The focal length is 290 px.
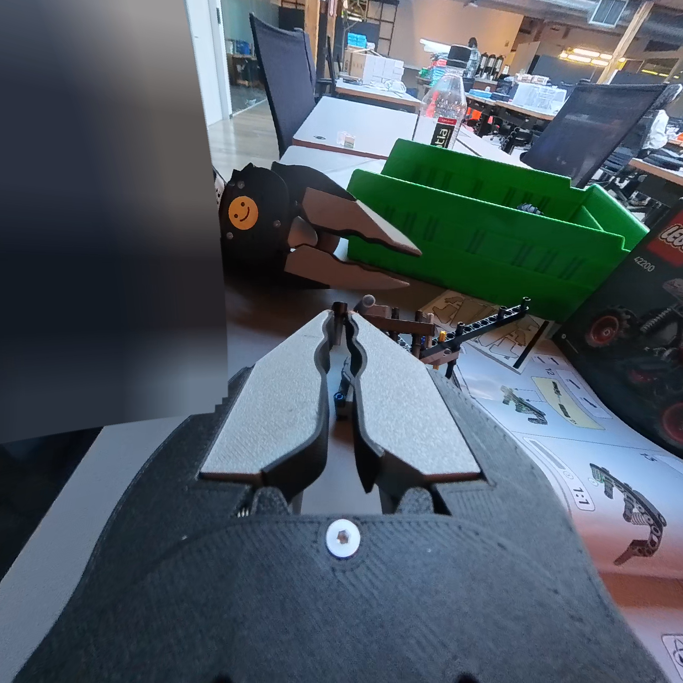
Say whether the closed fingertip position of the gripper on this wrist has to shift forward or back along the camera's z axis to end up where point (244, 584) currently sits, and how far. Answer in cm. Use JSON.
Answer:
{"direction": "back", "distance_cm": 10.8}

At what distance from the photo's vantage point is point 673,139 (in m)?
3.51

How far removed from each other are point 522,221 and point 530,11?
26.019ft

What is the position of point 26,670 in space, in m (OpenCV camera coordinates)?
(-0.043, 0.045, 0.040)

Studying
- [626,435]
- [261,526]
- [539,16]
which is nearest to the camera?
[261,526]

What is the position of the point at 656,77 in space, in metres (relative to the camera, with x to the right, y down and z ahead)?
(5.268, -4.423, 4.798)

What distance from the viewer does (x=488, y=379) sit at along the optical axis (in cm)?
24.4

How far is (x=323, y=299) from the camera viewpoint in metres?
0.30

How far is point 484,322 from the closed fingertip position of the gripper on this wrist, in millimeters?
130

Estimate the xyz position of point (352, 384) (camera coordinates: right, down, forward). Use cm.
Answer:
(0.7, 2.9, 19.6)

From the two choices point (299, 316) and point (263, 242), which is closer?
point (263, 242)

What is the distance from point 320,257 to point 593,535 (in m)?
0.23

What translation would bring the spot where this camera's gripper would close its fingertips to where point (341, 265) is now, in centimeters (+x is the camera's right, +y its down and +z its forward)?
(0.1, -4.6, 7.4)

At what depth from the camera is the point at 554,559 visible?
0.167 feet

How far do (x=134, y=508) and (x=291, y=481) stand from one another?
3.2 cm

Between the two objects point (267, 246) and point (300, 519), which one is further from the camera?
point (267, 246)

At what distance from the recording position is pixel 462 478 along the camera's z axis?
0.06 m

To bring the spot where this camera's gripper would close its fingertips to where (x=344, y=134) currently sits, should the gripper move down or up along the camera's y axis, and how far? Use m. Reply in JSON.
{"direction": "up", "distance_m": 0.529}

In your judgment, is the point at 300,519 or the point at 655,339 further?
the point at 655,339

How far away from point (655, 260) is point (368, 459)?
0.920 ft

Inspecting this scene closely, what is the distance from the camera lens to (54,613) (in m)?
0.12

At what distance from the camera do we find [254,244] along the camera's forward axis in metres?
0.23

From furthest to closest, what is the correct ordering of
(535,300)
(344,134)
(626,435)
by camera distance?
(344,134) > (535,300) > (626,435)

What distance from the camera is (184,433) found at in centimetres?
7.3

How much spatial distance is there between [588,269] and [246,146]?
424.9 cm

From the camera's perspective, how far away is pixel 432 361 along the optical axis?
0.22 metres

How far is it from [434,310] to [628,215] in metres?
0.22
